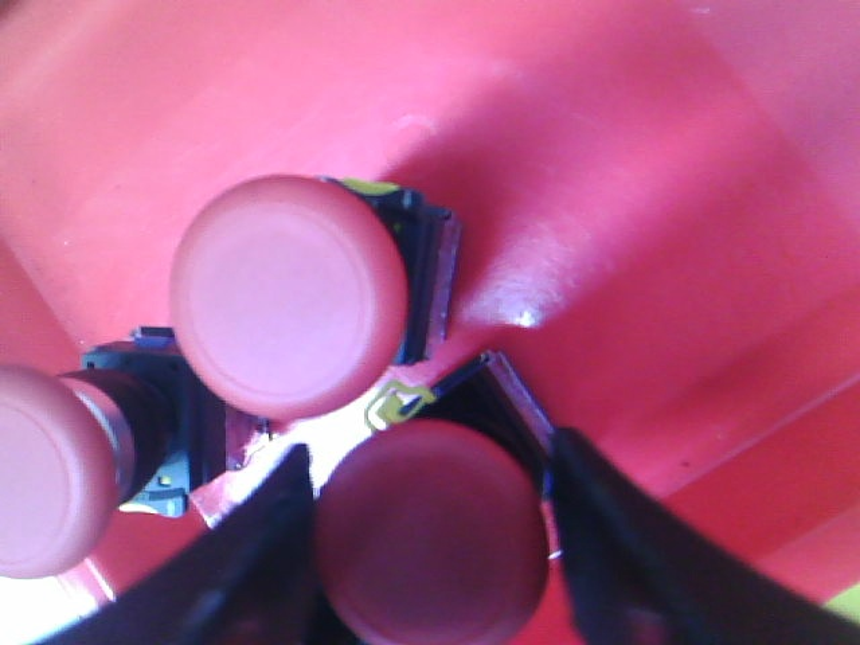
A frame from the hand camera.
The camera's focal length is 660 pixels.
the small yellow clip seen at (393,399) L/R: left
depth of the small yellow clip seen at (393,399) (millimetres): 176
